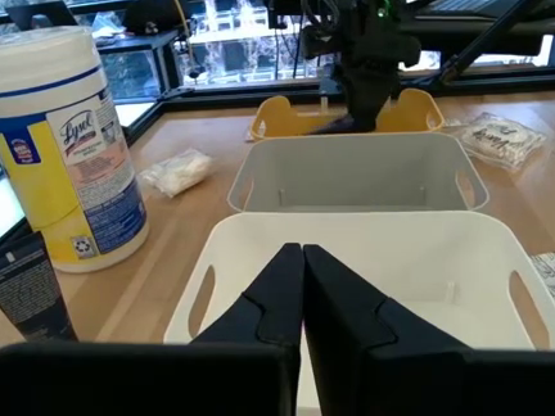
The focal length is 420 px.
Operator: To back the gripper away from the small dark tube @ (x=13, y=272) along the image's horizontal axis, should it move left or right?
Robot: Right
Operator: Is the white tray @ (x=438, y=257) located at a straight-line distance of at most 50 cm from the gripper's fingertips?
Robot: Yes
